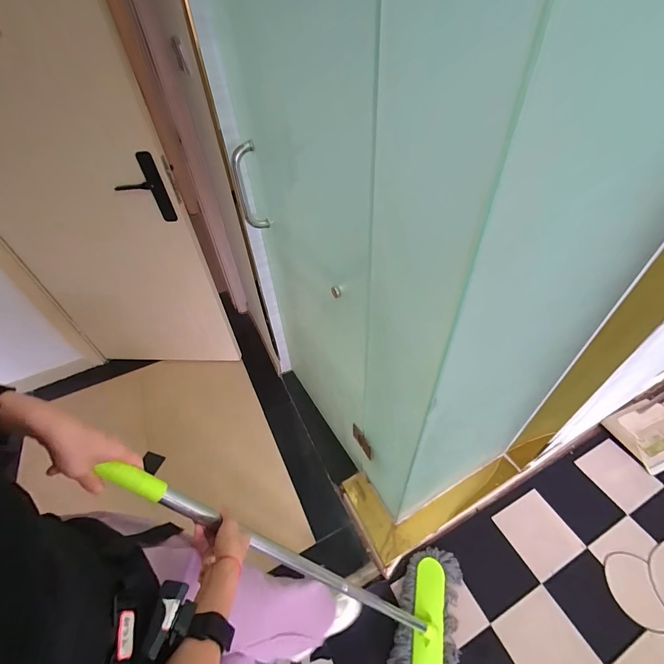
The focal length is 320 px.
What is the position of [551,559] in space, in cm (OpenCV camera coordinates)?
(75.0, 77.6, 110.7)

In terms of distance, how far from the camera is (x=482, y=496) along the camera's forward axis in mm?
1197

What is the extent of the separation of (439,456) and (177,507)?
63.6cm

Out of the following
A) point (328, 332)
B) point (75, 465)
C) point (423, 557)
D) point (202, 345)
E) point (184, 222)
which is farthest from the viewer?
point (202, 345)

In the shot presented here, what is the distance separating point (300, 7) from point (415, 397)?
802 millimetres

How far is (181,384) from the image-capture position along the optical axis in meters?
1.726

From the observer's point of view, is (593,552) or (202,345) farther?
(202,345)

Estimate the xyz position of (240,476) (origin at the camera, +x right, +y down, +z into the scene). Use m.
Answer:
(-0.408, 0.644, 1.443)

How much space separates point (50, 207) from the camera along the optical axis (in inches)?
50.38

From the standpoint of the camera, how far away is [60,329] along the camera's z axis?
5.521ft

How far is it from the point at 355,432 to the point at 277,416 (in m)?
0.598

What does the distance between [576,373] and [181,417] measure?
1622mm

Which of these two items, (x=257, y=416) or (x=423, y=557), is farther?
(x=257, y=416)

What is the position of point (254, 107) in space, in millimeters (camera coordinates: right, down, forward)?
(-209, -606, 877)

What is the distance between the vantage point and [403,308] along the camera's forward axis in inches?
29.79

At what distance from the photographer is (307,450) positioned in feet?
4.845

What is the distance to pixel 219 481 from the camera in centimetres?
143.1

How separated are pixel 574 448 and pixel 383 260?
1.315 metres

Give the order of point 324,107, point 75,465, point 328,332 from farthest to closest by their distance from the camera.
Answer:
point 328,332 → point 324,107 → point 75,465

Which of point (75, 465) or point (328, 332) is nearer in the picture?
point (75, 465)

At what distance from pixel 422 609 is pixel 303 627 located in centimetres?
42.1

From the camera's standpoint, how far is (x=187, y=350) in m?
1.871

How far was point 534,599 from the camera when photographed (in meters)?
1.040
